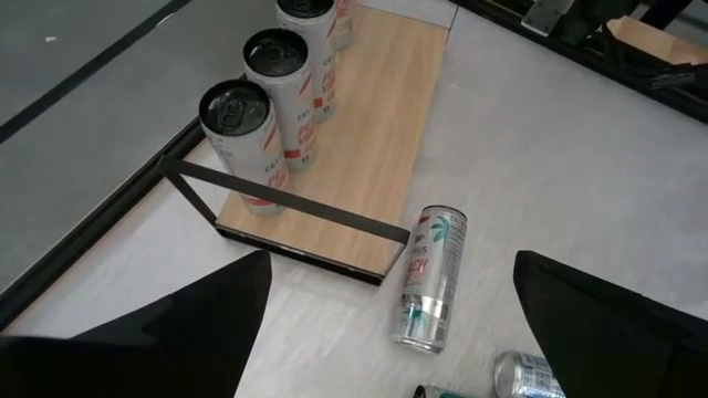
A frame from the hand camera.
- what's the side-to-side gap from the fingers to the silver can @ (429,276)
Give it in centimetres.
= right 6.6
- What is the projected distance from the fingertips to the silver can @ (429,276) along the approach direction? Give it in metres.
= 0.232
